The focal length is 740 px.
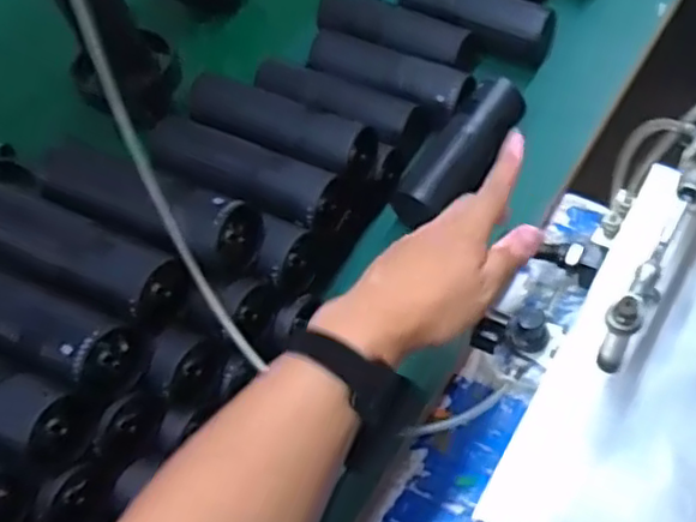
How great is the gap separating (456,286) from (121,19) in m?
0.459

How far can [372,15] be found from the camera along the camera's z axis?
837 mm

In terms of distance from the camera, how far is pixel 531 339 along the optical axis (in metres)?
0.500

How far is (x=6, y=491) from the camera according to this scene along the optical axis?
0.495 metres

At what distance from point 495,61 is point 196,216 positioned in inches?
14.82

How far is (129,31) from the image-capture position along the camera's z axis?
778 millimetres

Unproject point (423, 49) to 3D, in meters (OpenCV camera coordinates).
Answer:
(0.085, -0.211, 0.811)

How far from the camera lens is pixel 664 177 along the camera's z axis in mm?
534

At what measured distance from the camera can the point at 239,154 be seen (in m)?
0.646

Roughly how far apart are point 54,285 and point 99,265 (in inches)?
1.30

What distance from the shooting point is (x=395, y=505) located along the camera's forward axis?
58.6cm

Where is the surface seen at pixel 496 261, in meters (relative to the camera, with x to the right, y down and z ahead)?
(0.100, 0.001, 0.488)

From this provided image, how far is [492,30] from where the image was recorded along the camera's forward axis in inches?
31.82

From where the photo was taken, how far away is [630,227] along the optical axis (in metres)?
0.512

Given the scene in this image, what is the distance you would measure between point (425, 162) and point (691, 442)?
1.251ft

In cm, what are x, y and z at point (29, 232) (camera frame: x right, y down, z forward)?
(-21.5, -1.3, 58.5)
